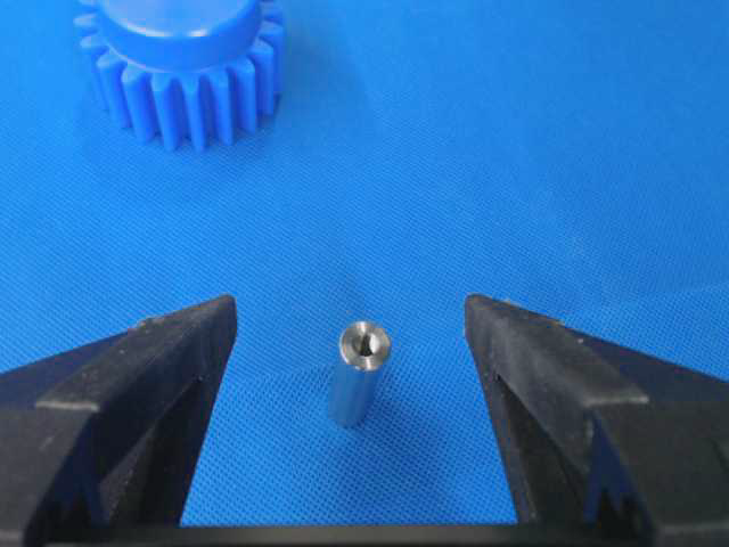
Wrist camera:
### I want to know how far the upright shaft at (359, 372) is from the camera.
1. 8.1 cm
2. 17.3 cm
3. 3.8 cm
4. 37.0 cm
2

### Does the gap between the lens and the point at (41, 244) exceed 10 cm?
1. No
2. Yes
2

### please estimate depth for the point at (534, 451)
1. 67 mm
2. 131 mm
2

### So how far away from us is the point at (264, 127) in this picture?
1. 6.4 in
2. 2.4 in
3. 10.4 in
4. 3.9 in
3

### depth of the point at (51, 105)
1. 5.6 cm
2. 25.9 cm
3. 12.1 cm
2

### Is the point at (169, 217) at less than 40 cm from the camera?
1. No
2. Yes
2

